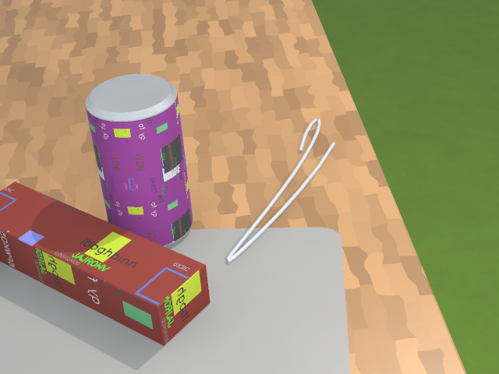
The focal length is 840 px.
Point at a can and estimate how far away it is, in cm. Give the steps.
Location: (141, 156)
Opposite edges: (97, 166), (184, 155)
Span in the image = √((184 − 97)² + (166 − 155)²) = 88 px
Real span ≈ 6.4 cm
Depth = focal length × real span / span in the image = 840 × 6.4 / 88 = 61.1 cm
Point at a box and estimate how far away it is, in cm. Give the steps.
Location: (100, 264)
Opposite edges: (80, 302), (114, 225)
Span in the image = √((114 − 80)² + (302 − 225)²) = 84 px
Real span ≈ 6.0 cm
Depth = focal length × real span / span in the image = 840 × 6.0 / 84 = 60.0 cm
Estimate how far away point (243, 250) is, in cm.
63.5
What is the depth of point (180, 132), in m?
0.614
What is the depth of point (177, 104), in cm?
60.2
